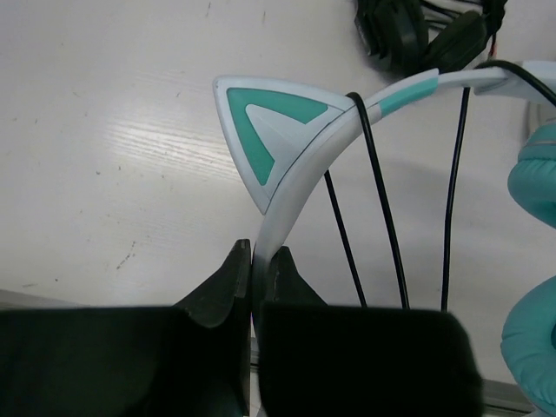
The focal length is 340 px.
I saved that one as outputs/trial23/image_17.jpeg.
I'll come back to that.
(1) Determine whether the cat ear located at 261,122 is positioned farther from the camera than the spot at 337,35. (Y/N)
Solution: N
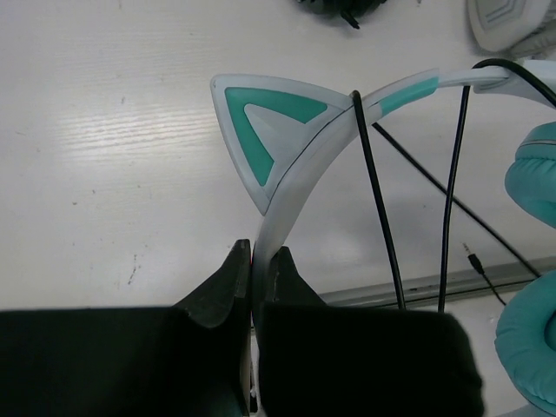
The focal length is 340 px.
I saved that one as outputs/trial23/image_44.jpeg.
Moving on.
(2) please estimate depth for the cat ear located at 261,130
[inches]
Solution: Close to 4.8 inches.
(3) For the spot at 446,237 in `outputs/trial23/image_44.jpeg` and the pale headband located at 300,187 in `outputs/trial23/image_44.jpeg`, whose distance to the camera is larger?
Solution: the spot at 446,237 in `outputs/trial23/image_44.jpeg`
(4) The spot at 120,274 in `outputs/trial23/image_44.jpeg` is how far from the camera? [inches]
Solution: Looks like 16.6 inches.
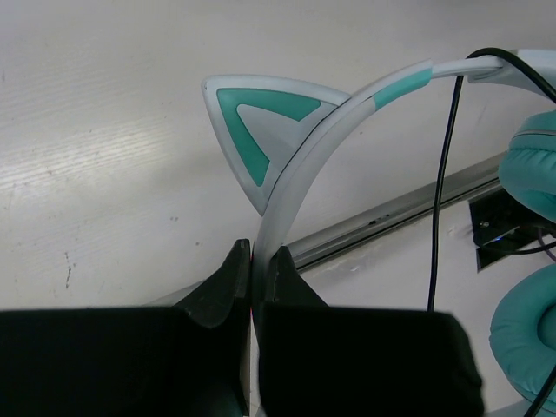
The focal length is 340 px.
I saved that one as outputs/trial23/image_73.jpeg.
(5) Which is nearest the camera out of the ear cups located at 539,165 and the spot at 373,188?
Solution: The ear cups located at 539,165 sit closer.
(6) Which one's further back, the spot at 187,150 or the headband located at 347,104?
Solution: The spot at 187,150 is further.
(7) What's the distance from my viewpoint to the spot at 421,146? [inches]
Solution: It's 19.4 inches away.
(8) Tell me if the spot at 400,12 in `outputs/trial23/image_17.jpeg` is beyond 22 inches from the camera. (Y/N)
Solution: N
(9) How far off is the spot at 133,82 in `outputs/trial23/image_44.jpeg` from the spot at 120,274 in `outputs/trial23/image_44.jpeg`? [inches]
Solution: My estimate is 9.0 inches.
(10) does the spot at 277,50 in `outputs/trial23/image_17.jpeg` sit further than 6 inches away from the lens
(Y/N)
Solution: Y
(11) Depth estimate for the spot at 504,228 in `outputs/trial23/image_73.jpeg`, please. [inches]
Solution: Looks like 21.7 inches.
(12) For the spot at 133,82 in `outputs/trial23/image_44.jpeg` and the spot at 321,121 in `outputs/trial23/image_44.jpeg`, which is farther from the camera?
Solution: Probably the spot at 133,82 in `outputs/trial23/image_44.jpeg`.
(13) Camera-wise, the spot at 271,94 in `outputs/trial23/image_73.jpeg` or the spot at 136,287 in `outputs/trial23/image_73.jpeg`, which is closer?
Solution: The spot at 271,94 in `outputs/trial23/image_73.jpeg` sits closer.
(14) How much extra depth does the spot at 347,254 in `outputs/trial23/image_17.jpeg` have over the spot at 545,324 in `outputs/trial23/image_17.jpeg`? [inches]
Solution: I'd say 10.8 inches.
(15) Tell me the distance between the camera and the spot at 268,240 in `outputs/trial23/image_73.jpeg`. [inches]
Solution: It's roughly 4.9 inches from the lens.
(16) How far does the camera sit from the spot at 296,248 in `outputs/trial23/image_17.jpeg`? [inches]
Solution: The depth is 16.5 inches.
